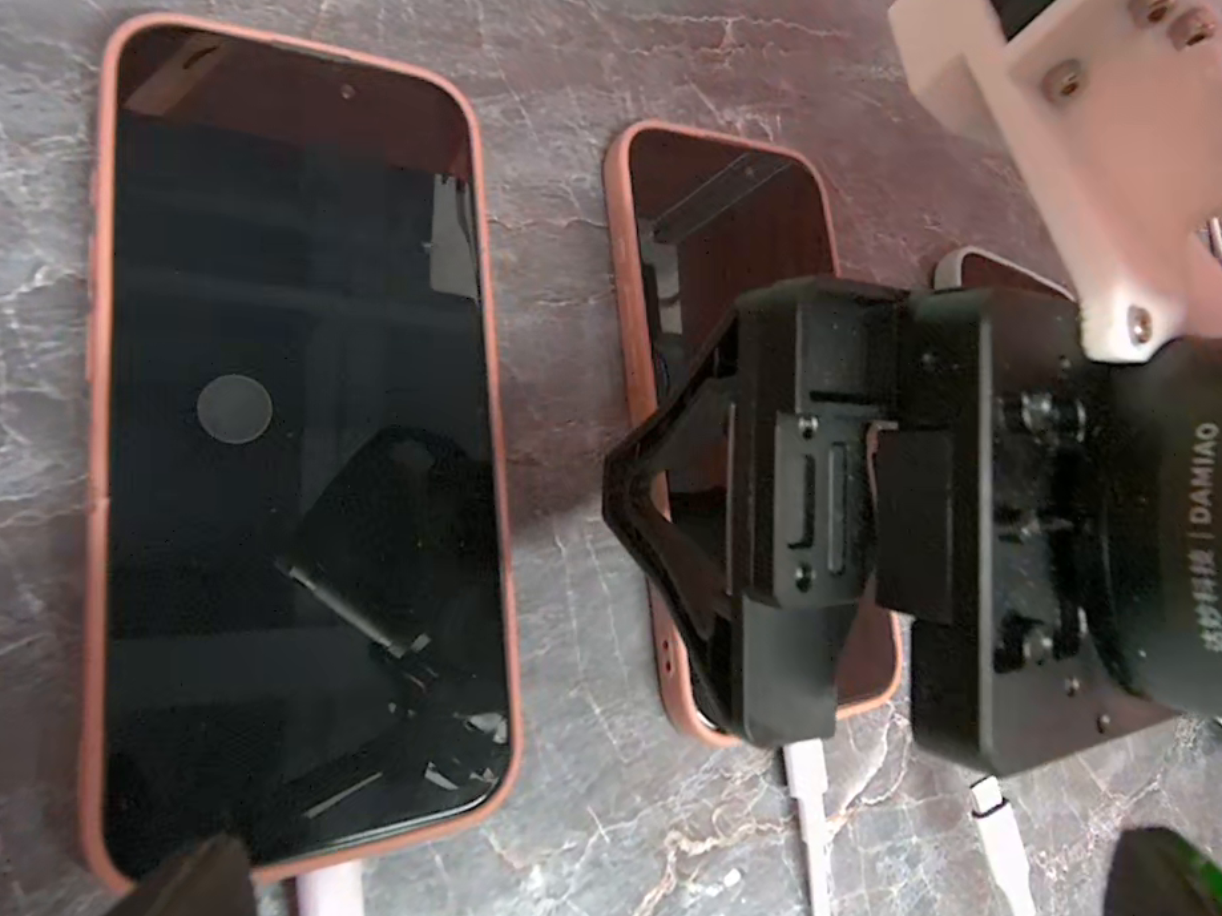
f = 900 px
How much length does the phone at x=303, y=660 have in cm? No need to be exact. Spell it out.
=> fifteen centimetres
